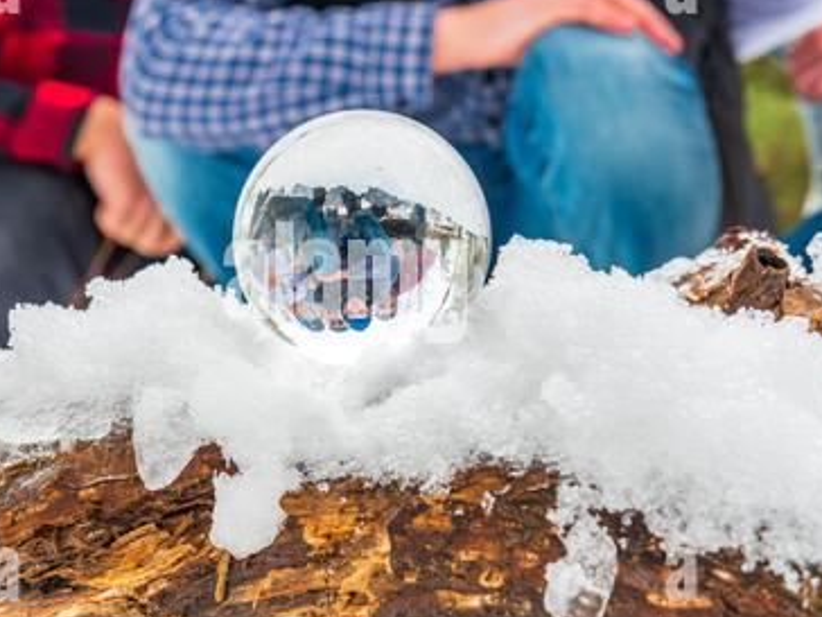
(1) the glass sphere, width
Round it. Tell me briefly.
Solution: Something like 3 inches.
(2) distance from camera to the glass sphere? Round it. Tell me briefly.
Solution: Depth: 22 inches.
